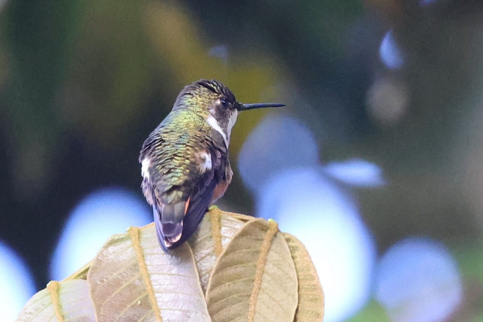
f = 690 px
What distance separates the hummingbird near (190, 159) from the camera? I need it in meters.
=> 0.206
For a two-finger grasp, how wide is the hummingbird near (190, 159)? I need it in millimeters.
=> 29
